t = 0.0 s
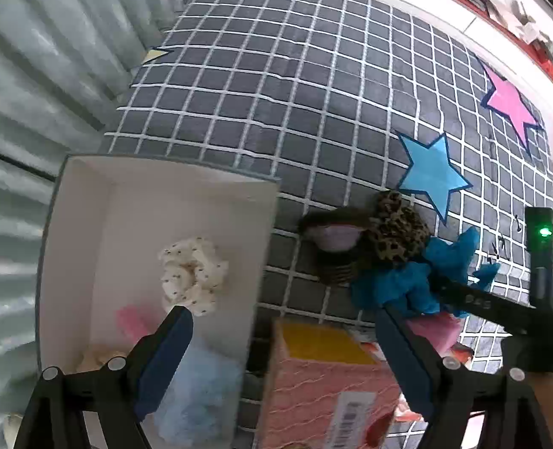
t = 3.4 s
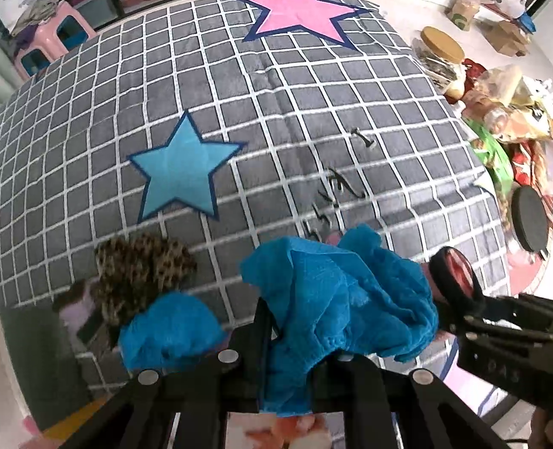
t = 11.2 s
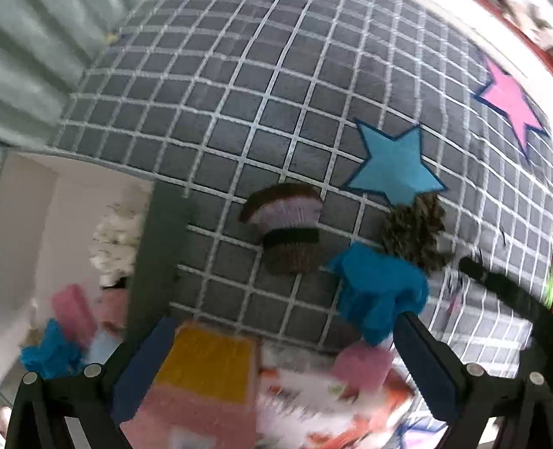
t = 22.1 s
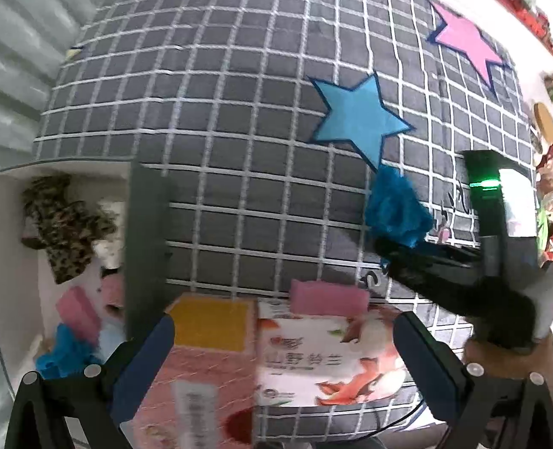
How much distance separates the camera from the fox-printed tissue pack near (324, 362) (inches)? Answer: 7.7 in
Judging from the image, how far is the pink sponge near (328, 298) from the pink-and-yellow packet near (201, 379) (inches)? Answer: 5.4 in
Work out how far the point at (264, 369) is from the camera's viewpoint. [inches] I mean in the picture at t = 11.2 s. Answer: 7.1 in
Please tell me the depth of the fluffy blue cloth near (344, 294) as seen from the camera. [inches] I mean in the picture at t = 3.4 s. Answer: 3.3 in
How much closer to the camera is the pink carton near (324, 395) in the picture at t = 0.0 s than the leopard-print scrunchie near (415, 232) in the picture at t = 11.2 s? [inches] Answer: 4.5 in
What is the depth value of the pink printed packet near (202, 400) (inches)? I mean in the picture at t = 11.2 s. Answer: 4.5 in
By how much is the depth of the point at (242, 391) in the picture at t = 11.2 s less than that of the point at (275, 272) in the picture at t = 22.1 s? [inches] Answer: 4.9 in
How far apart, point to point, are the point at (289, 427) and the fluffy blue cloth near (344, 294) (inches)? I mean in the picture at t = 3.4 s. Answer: 5.5 in
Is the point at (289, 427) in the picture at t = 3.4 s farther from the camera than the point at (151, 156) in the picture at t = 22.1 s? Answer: No
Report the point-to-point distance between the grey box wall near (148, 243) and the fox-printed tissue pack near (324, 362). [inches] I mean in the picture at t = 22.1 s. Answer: 7.0 in
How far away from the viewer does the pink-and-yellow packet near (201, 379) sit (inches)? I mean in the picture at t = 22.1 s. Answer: 4.2 in
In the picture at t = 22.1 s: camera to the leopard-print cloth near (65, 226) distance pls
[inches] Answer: 7.1 in
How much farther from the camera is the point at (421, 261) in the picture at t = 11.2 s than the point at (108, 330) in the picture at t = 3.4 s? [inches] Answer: 1.9 in
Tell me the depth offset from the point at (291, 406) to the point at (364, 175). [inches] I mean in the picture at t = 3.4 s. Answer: 7.5 in
